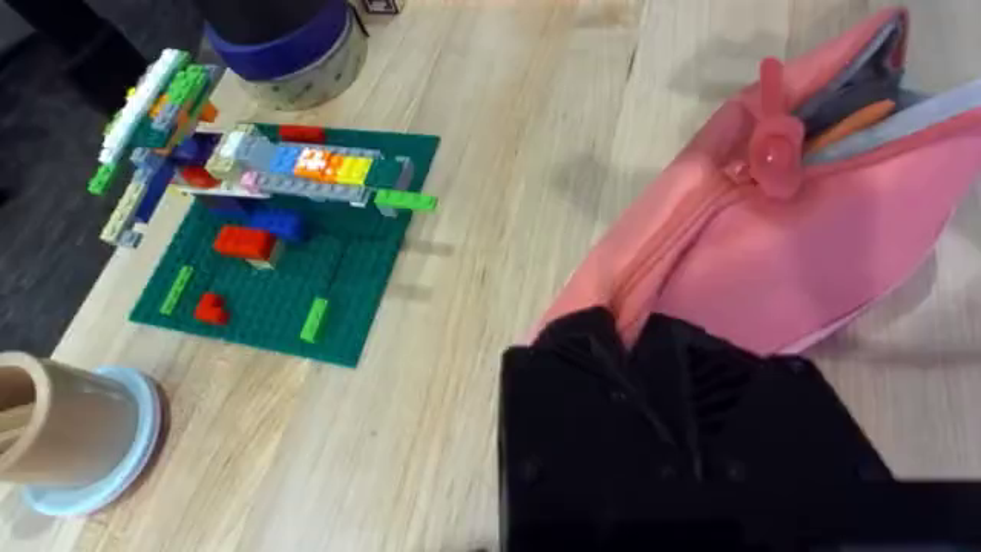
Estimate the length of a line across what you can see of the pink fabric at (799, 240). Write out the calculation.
Real span ≈ 10.1 cm
Opposite edges: (690, 142), (869, 304)
Span in the image = √((869 - 690)² + (304 - 142)²) = 241 px
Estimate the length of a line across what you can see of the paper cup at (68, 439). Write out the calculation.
Real span ≈ 5.7 cm
Opposite edges: (68, 368), (68, 485)
Span in the image = 485 - 368 = 117 px
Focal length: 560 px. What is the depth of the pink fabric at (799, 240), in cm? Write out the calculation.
Depth = focal length · real span / span in the image = 560 · 10.1 / 241 = 23.5 cm
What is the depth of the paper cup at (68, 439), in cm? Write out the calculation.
Depth = focal length · real span / span in the image = 560 · 5.7 / 117 = 27.3 cm
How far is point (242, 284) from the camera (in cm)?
33.9
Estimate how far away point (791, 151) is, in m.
0.194
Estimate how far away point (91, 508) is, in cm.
28.1
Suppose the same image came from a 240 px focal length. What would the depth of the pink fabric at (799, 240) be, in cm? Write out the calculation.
Depth = focal length · real span / span in the image = 240 · 10.1 / 241 = 10.1 cm
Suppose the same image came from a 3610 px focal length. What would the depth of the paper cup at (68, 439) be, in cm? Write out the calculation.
Depth = focal length · real span / span in the image = 3610 · 5.7 / 117 = 175.9 cm
